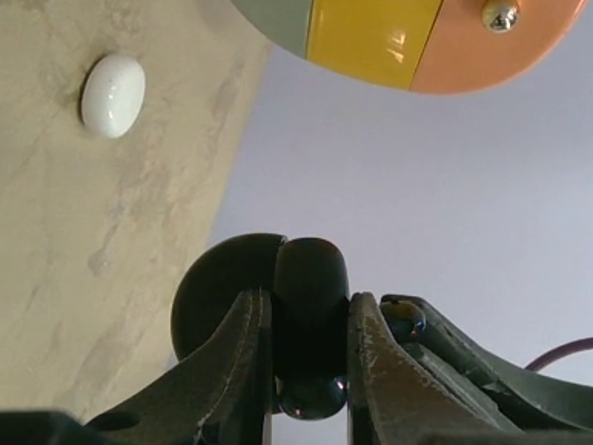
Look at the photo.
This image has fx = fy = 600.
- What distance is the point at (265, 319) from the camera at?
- 4.8 in
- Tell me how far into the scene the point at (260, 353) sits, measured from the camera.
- 3.9 in
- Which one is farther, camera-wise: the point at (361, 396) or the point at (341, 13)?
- the point at (341, 13)
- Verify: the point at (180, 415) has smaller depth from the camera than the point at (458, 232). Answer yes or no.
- yes
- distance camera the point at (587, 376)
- 31.6 in
